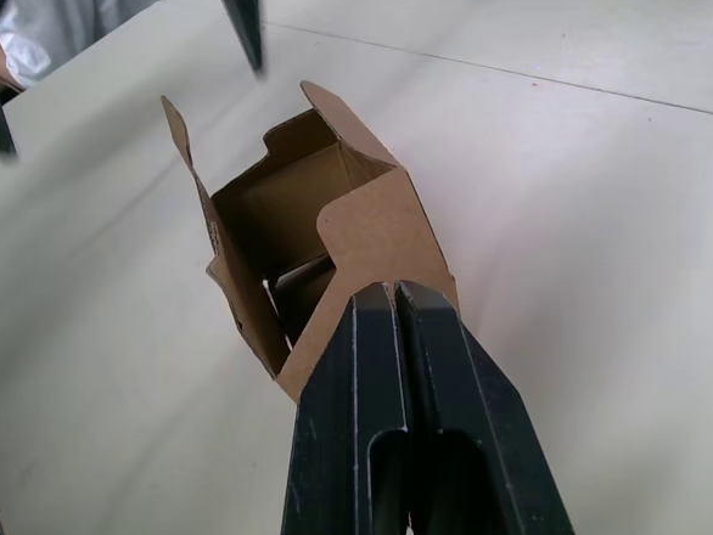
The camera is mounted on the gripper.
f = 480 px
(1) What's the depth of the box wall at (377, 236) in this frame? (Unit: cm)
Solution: Approximately 12 centimetres.
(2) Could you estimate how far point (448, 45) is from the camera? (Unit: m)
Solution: 0.31 metres or so.
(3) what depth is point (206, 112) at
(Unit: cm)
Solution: Close to 39 centimetres.
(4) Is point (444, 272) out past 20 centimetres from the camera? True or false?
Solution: false
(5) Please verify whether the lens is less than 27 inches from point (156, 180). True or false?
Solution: true
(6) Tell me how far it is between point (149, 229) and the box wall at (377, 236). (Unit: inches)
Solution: Roughly 10 inches in a straight line.
